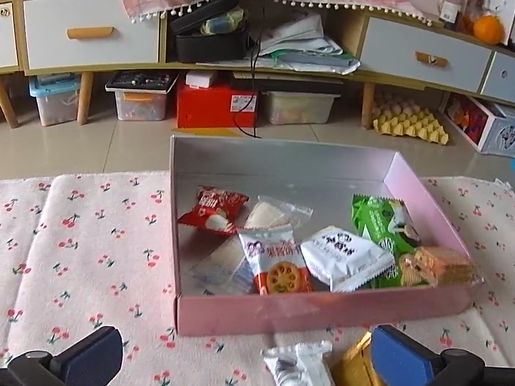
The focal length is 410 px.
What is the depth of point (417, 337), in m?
0.304
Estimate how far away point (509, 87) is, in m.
1.134
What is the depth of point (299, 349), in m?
0.276
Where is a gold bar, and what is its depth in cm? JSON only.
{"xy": [359, 382], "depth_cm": 23.7}
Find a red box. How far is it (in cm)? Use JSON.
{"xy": [215, 105], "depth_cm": 109.5}
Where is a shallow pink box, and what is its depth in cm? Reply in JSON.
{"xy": [327, 309], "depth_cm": 28.0}
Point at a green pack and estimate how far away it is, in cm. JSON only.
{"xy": [377, 218], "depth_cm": 33.8}
